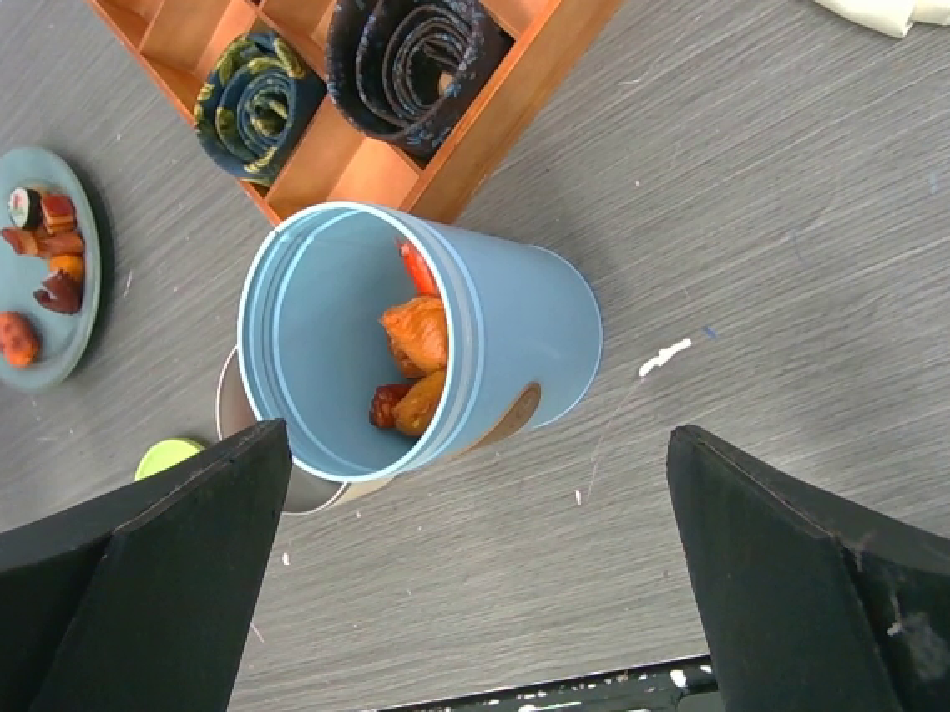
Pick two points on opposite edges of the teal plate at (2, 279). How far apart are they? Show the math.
Real span ~ 21.8 cm
Opposite edges: (31, 147), (31, 391)
Span in the image = 391 - 147 = 244 px
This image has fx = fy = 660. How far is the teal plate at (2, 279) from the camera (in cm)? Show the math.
Depth = focal length * real span / span in the image = 660 * 21.8 / 244 = 59.0 cm
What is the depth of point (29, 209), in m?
0.55
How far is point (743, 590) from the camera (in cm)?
10.4
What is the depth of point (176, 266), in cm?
51.8
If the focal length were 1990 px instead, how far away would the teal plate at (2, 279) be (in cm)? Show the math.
Depth = focal length * real span / span in the image = 1990 * 21.8 / 244 = 177.8 cm
